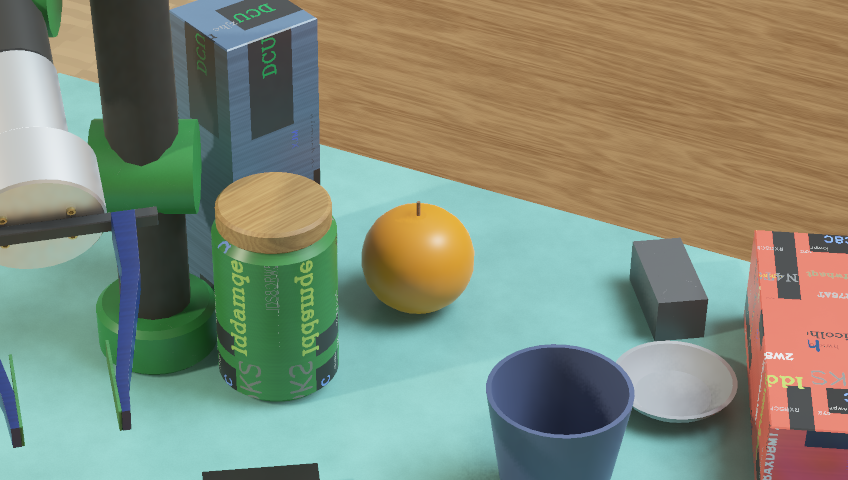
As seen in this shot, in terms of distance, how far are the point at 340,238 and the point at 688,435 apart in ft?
0.996

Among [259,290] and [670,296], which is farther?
[670,296]

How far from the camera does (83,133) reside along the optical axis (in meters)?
1.518

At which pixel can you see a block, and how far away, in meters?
(668, 289), 1.312 meters

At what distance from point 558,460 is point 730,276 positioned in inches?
11.99

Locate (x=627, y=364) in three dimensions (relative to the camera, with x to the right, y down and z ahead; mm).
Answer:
(129, 79, 1277)

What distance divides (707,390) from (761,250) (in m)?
0.096

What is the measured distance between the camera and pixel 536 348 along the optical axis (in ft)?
3.858

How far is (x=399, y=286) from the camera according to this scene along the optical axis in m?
1.301

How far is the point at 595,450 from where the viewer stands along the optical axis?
1124mm

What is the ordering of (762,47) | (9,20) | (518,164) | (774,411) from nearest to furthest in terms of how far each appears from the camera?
(9,20)
(774,411)
(762,47)
(518,164)

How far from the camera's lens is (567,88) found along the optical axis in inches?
71.03

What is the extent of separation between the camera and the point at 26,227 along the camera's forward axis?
100.6cm

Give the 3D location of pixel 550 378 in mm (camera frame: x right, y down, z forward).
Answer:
(74, 82, 1186)

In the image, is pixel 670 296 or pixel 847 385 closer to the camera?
pixel 847 385

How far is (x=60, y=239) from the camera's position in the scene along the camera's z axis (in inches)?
40.32

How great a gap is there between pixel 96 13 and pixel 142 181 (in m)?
0.115

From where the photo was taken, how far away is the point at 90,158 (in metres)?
1.020
